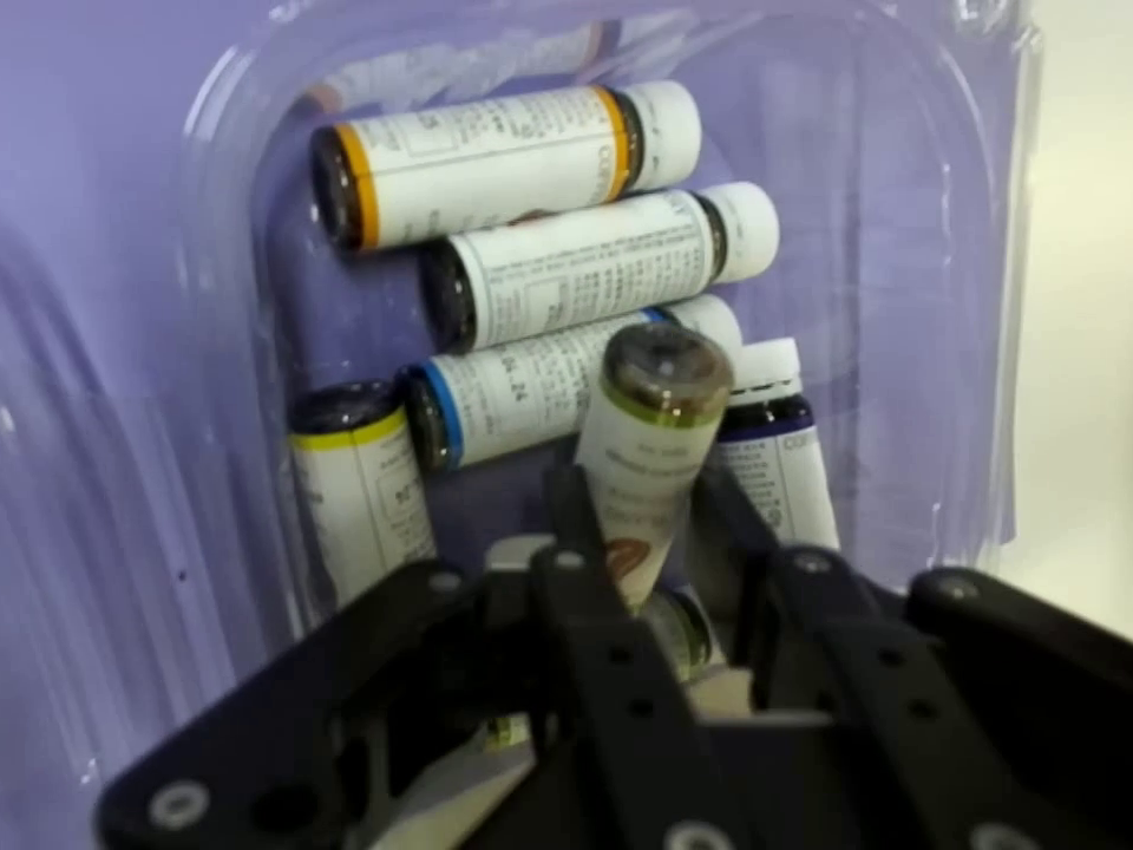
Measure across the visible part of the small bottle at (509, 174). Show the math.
Physical span ~ 2.3 cm
Endpoints: (497, 99), (517, 219)
Span in the image = sqrt((517 - 497)**2 + (219 - 99)**2) = 122 px
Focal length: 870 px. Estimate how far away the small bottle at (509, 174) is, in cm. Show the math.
Depth = focal length * physical span / span in the image = 870 * 2.3 / 122 = 16.4 cm
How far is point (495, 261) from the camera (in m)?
0.172
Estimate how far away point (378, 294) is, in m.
0.188
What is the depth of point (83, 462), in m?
0.175
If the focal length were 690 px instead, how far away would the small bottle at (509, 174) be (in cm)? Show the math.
Depth = focal length * physical span / span in the image = 690 * 2.3 / 122 = 13.0 cm
